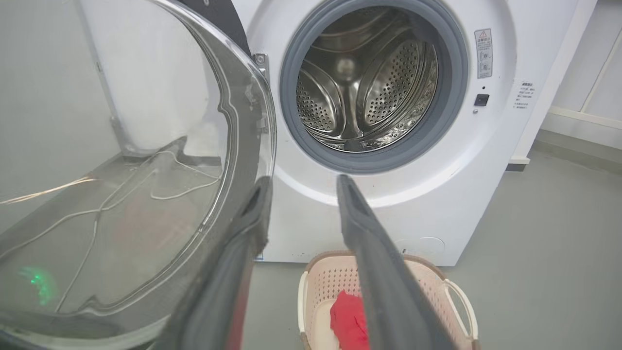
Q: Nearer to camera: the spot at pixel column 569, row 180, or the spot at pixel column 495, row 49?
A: That's the spot at pixel column 495, row 49.
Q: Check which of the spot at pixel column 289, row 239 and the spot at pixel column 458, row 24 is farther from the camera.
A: I think the spot at pixel column 289, row 239.
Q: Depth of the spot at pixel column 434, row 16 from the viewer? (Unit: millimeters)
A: Maybe 375 mm.
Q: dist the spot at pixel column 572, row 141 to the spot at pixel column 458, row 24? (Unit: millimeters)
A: Best guess: 1708 mm.
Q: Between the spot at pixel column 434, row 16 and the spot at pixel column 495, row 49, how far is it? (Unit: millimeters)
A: Estimated: 130 mm.
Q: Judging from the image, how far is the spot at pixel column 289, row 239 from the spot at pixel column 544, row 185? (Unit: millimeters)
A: Around 1251 mm, point to point.
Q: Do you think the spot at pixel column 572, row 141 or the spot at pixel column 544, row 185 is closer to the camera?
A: That would be the spot at pixel column 544, row 185.
